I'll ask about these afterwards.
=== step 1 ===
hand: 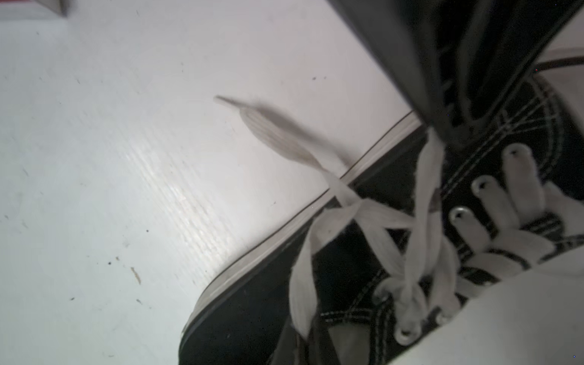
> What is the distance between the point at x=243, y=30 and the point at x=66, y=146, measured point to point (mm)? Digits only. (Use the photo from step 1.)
108
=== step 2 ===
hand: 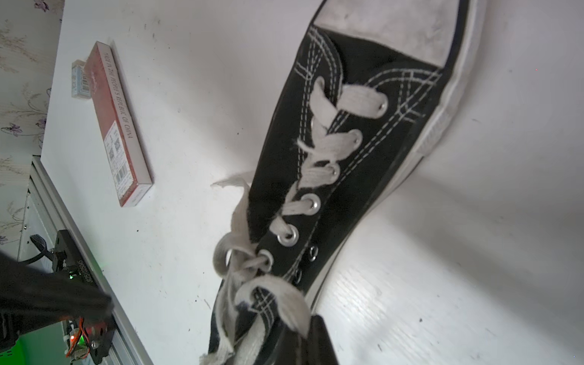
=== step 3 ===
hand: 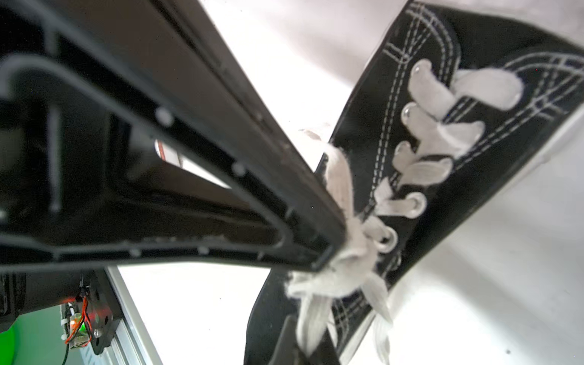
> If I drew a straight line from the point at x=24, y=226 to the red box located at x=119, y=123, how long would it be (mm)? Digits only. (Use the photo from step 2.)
495
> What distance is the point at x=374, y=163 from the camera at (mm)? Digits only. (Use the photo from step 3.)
122
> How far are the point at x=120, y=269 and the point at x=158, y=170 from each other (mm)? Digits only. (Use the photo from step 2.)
144
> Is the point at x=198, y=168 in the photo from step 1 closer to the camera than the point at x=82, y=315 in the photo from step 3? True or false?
true
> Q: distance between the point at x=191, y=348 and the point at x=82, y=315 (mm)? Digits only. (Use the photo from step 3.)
193
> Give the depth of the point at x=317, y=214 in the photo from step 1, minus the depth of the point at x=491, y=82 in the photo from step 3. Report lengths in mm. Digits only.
36
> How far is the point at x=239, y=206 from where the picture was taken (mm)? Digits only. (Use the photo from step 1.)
139
